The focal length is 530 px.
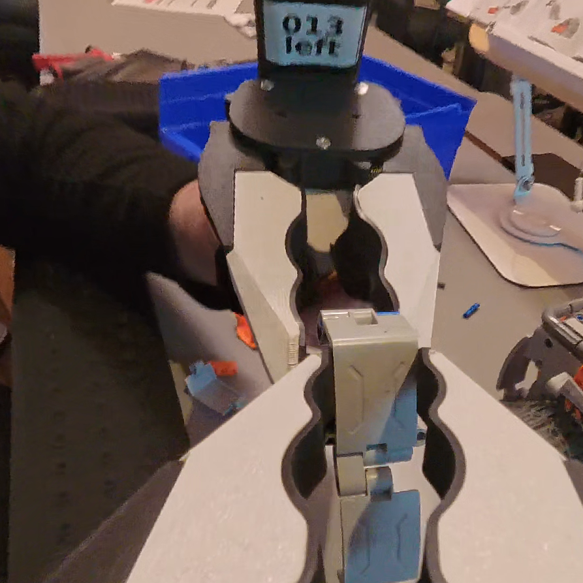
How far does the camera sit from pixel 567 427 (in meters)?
0.26

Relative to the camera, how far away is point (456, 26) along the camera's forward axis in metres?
2.96

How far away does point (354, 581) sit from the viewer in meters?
0.14

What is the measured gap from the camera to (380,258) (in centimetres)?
20.3

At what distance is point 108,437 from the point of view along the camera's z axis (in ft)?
1.10

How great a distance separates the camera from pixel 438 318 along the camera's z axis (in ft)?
1.54

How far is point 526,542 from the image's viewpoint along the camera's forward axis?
0.07 m

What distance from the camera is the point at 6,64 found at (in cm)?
234.5

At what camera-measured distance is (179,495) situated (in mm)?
84
